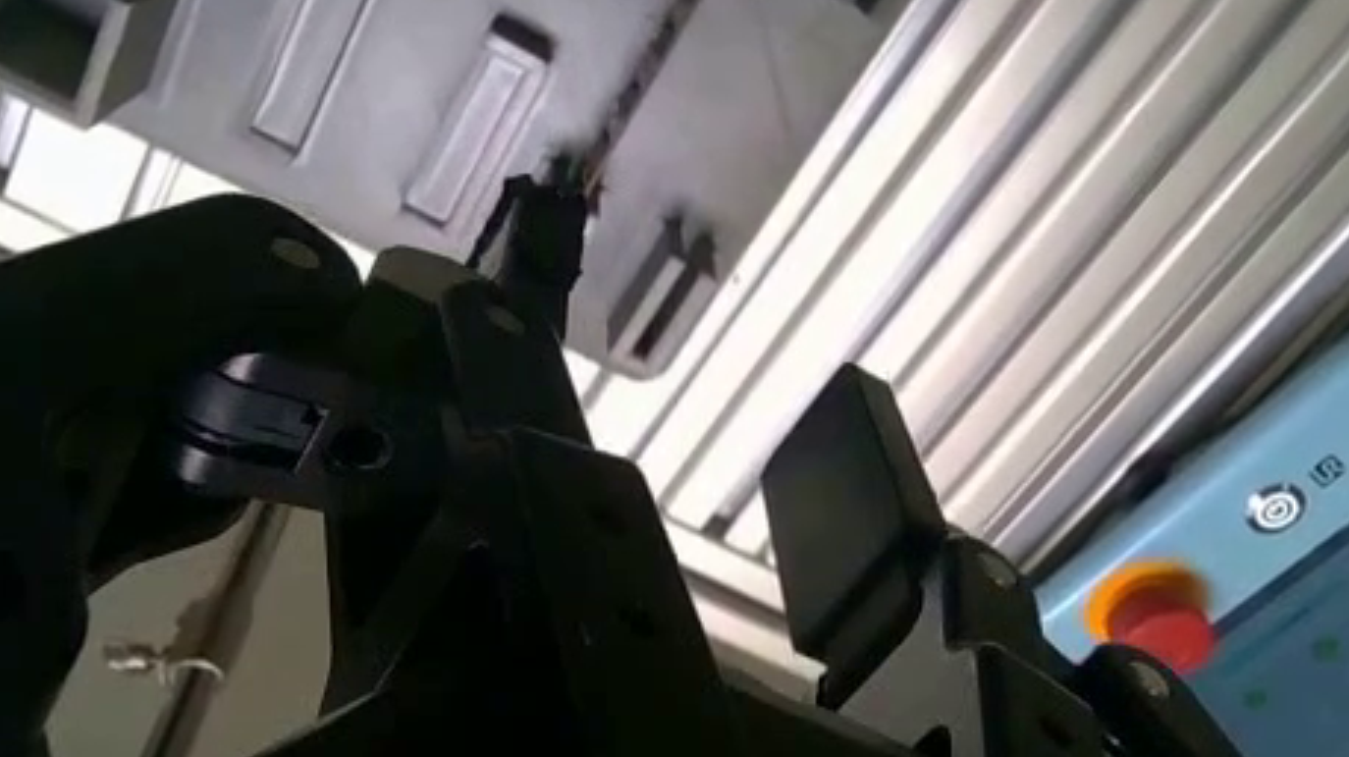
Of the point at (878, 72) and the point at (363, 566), the point at (363, 566) is higher.
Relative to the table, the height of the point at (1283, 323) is 0 mm.
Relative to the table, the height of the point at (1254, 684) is 33 mm.
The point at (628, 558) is 235 mm above the table.
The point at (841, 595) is 204 mm above the table.
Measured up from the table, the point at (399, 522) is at 217 mm.
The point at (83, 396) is 233 mm above the table.
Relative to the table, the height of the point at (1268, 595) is 32 mm.
